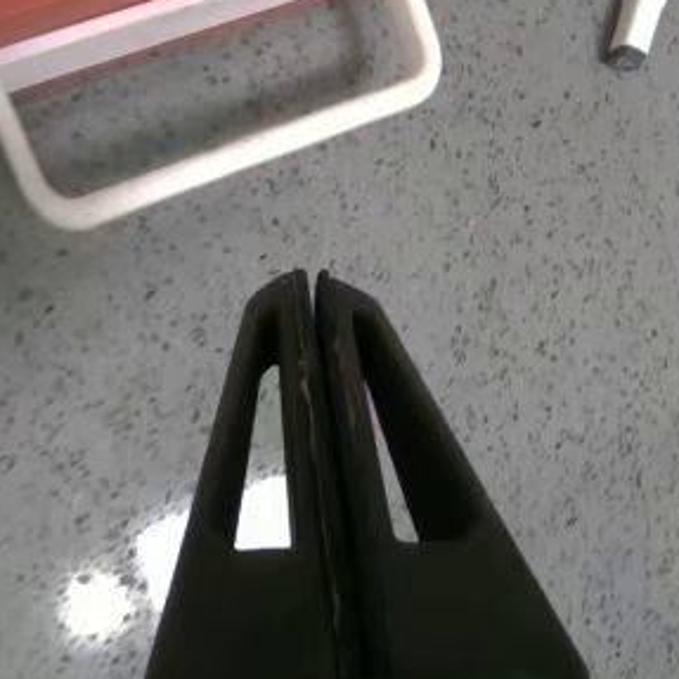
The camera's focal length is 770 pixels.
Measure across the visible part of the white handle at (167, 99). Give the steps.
Physical size ≈ 14.7 cm
Endpoints: (5, 150), (430, 17)
Size in the image = √((430 - 5)² + (150 - 17)²) = 445 px
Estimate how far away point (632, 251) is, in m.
0.335
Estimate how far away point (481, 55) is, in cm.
31.3
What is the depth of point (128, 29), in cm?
22.1
